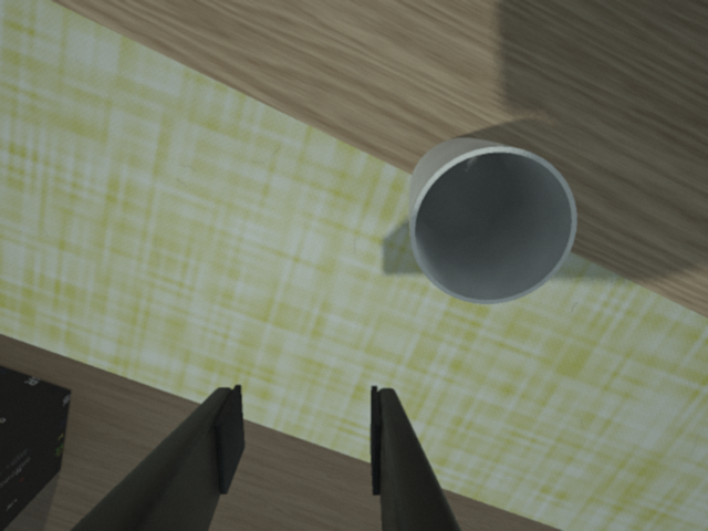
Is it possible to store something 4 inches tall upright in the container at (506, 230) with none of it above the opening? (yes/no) no
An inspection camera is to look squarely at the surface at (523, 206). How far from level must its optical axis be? 1 degree
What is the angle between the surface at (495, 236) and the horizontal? 88 degrees
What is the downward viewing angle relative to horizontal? 70 degrees
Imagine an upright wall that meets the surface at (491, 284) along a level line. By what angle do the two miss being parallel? 0 degrees
